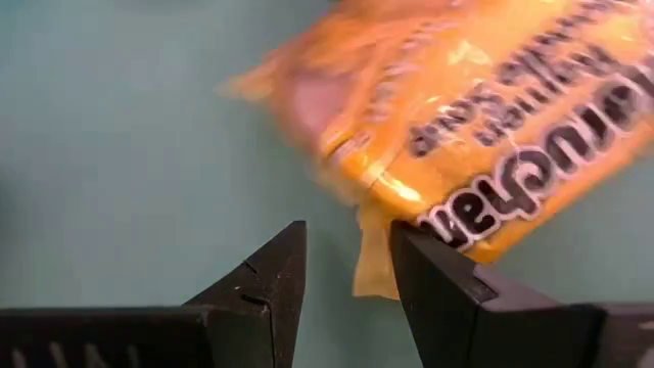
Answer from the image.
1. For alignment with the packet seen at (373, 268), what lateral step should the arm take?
0.4 centimetres to the right
